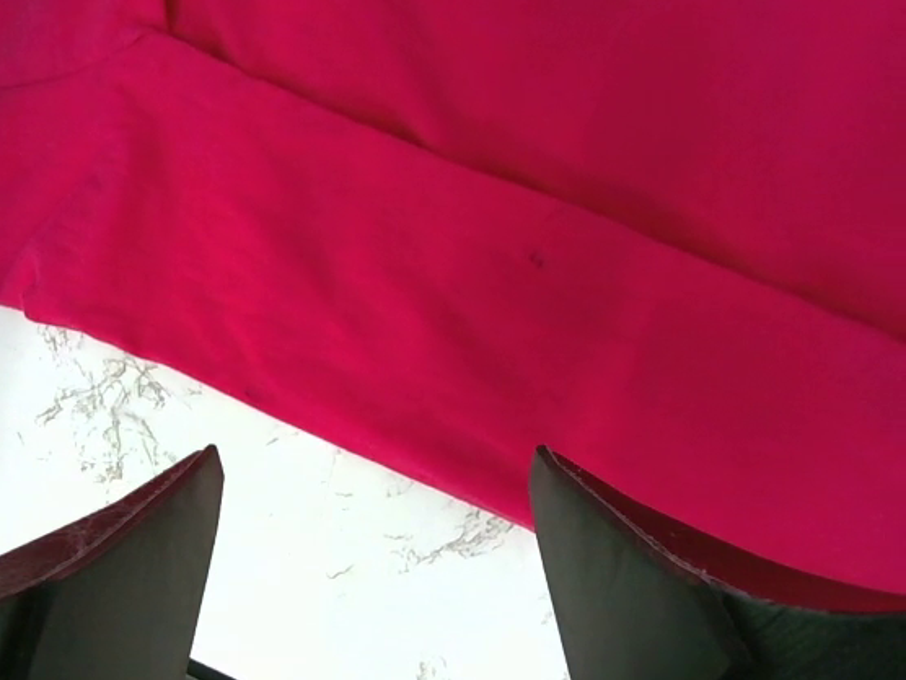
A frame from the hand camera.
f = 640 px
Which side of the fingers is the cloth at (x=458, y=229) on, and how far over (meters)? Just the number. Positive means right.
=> 0.027
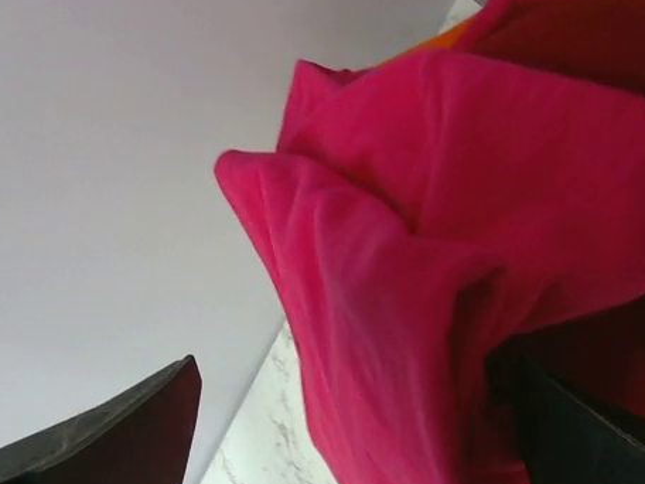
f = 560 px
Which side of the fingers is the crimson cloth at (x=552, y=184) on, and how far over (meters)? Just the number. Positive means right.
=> 0.049
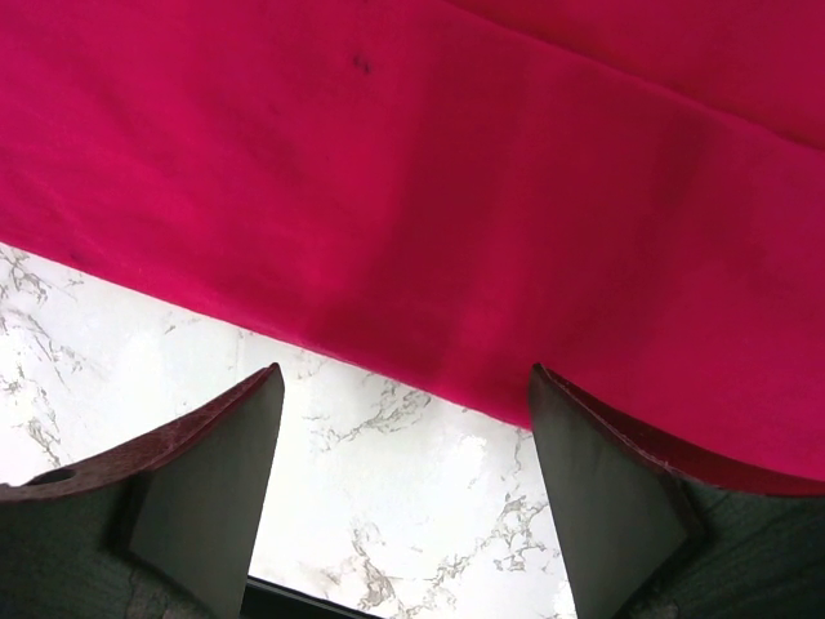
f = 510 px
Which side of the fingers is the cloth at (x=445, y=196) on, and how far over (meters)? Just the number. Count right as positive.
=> 0.012
